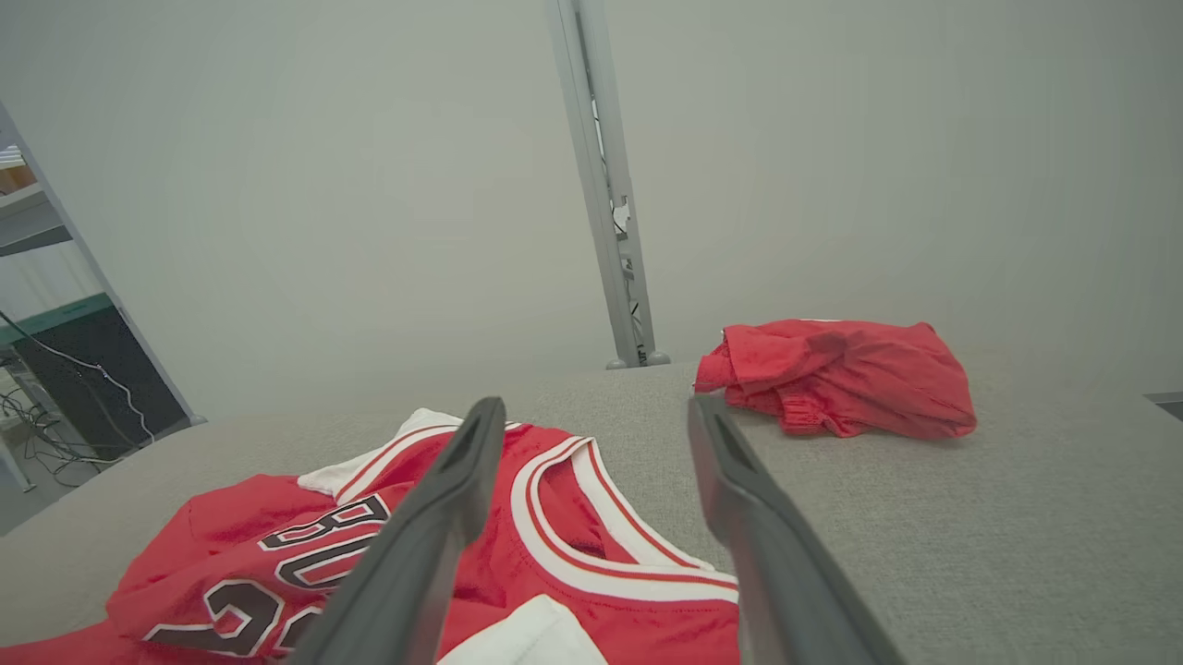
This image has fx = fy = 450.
> Give me the width of the red cloth at (x=847, y=377), please.
about 0.075 metres
> For this image, determine the depth of the garment at (x=256, y=550).
about 0.224 metres
> how far apart the garment at (x=256, y=550) and the red cloth at (x=847, y=377)
about 0.354 metres
> Where along the depth axis is the red cloth at (x=847, y=377), counting from the camera?
about 0.295 metres
